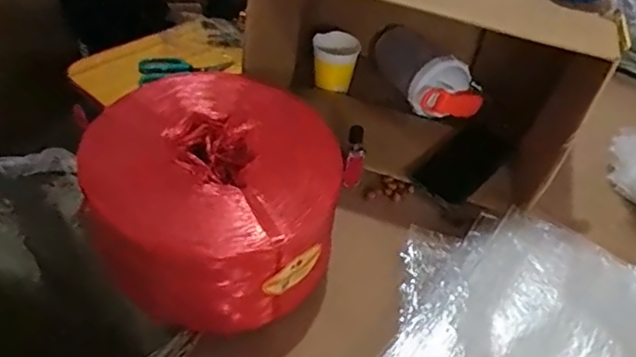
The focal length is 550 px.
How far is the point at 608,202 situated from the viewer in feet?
2.491

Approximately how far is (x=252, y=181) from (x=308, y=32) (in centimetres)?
33.6

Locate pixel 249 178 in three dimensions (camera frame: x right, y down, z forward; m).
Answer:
(-0.068, 0.000, 0.551)

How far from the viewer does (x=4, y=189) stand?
763 millimetres

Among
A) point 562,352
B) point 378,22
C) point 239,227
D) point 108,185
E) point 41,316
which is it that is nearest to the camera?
point 239,227

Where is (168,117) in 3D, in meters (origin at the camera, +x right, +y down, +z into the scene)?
(-0.164, -0.067, 0.608)

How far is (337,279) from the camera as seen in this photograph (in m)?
0.664

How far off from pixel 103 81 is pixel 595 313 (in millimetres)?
782

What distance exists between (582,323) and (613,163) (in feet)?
1.095

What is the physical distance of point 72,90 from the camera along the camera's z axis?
2.594 feet

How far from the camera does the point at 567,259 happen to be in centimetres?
62.3

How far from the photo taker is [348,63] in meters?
0.832

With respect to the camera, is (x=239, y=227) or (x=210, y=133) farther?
(x=210, y=133)

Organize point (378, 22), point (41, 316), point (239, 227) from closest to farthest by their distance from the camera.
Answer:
1. point (239, 227)
2. point (41, 316)
3. point (378, 22)

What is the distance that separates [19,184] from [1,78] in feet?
0.604

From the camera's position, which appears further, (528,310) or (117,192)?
(117,192)

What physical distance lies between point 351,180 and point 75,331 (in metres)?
0.450

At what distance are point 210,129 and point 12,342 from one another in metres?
0.438

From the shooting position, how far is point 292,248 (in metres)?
0.504

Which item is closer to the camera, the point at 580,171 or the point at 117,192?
the point at 117,192

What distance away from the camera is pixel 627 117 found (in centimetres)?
90.2

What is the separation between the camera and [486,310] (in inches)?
22.29

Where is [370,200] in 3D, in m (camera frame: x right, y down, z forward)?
(0.068, 0.028, 0.711)
